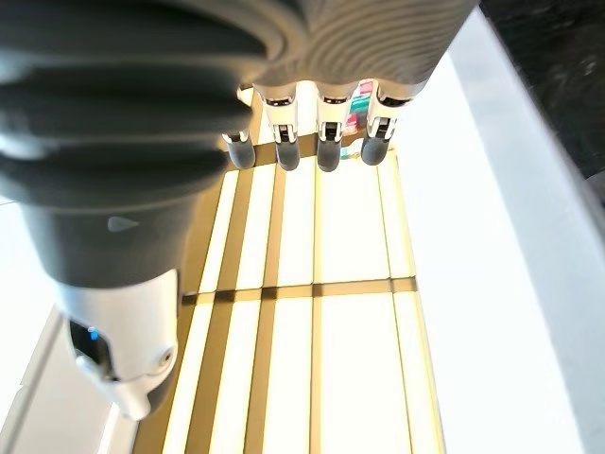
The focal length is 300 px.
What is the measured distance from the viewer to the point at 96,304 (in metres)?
0.064

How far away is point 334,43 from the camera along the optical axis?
0.071 m

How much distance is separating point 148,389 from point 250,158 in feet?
0.376

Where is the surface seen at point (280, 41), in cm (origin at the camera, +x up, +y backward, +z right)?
(3.9, -5.8, -0.2)

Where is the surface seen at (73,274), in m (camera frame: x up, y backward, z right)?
(-0.007, -0.060, -0.043)

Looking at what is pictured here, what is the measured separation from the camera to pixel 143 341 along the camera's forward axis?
7.5cm

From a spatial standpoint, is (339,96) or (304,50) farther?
(339,96)

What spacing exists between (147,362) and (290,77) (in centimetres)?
8.9

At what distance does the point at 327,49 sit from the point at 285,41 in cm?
1.8

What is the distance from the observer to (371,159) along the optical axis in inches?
6.53

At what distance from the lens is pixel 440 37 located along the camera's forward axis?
7.4 centimetres

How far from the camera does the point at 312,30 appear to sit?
65mm

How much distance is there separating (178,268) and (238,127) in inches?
1.41

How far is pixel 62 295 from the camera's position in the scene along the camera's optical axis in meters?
0.063

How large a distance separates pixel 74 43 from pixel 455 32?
0.082 meters

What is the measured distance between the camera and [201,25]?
48mm

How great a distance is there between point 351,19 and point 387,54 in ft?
0.059

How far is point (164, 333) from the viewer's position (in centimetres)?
7.9

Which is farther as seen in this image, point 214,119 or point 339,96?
point 339,96

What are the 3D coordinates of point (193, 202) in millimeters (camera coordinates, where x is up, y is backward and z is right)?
(8, -63, -20)

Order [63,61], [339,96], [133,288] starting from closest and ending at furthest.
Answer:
[63,61], [133,288], [339,96]

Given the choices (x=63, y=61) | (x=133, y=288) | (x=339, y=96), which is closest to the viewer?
(x=63, y=61)

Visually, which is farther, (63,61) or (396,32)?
(396,32)
